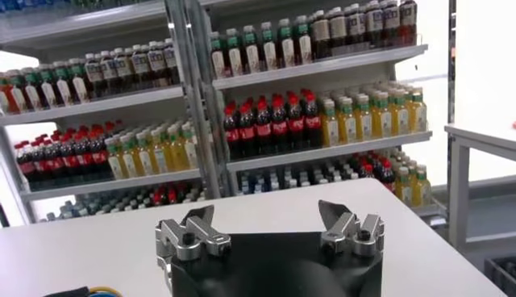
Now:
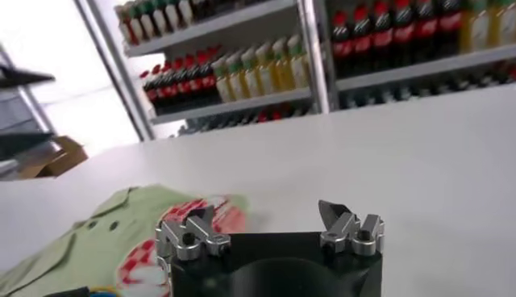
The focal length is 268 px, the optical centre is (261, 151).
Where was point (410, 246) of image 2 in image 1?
out of view
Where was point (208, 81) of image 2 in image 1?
[98, 156]
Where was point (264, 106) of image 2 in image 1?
[159, 184]
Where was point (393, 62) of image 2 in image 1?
[274, 149]
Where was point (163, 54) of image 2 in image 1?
[53, 124]
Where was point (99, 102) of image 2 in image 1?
out of view
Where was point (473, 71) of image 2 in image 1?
[338, 159]
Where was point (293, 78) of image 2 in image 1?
[187, 159]
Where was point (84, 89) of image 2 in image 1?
out of view
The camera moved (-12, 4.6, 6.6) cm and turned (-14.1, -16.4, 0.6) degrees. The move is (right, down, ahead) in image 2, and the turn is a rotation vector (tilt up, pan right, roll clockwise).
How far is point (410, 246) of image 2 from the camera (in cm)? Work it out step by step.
Same point in image 1: out of view, so can't triangulate
Depth ≈ 26.4 cm
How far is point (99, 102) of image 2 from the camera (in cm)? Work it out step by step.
Same point in image 1: out of view, so can't triangulate
Depth ≈ 239.3 cm
